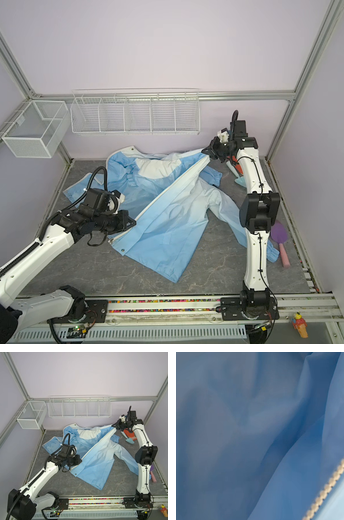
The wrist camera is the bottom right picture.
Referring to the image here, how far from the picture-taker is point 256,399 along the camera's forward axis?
23.8 cm

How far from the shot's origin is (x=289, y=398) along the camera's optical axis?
0.803 ft

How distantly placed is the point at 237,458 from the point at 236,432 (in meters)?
0.03

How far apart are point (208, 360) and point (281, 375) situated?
87 millimetres

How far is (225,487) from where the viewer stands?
21.9 centimetres

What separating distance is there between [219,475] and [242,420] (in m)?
0.06

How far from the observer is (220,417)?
0.22 m

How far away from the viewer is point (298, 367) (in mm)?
258

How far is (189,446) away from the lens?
8.14 inches

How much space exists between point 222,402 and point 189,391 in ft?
0.11

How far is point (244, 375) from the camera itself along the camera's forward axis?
9.25 inches

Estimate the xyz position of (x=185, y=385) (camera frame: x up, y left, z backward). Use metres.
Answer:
(0.045, 0.072, -0.207)

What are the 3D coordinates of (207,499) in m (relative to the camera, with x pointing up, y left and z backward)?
(-0.065, 0.055, -0.213)

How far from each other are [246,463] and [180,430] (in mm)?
76

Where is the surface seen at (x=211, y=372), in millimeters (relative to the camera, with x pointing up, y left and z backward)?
(61, 50, -220)

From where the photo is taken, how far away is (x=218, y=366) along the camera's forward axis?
0.22 m

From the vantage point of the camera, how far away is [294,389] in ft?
0.82

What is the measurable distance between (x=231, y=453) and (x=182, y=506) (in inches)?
2.81
